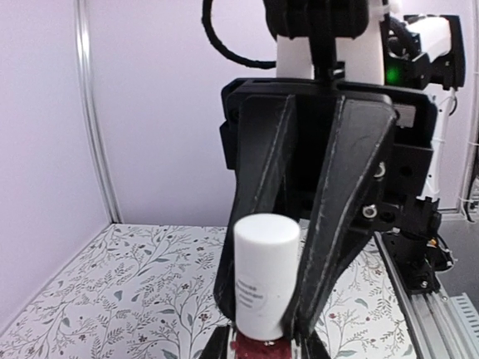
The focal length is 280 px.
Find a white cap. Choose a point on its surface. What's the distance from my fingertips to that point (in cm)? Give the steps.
Where the fingertips would meet: at (263, 338), depth ≈ 9.4 cm
White cap: at (266, 238), depth ≈ 6.1 cm
Ahead = object depth − fingertip depth = 6.1 − 9.4 = -3.3 cm
Right of the fingertips ≈ 0.1 cm
Down from the fingertips ≈ -4.2 cm
Distance = √(ahead² + right² + down²) = √((-3.3)² + 0.1² + (-4.2)²) = 5.3 cm
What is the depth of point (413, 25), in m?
0.302
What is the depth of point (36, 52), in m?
0.451
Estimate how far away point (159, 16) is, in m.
0.568
